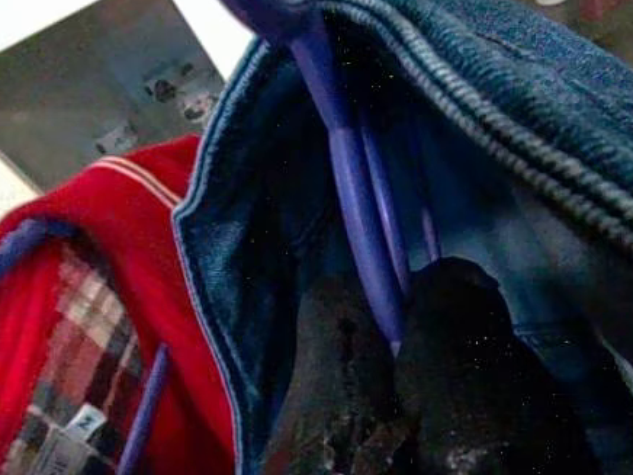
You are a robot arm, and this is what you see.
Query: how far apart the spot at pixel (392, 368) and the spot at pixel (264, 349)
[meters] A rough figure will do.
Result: ~0.06 m.
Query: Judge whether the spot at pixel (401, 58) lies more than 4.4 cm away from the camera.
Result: Yes.
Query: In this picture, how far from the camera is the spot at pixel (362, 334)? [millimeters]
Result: ~76 mm.
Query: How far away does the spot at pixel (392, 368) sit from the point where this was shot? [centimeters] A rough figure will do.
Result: ~7 cm.
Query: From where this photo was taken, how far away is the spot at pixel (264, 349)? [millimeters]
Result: ~130 mm.
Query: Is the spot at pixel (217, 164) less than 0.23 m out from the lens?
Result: Yes.
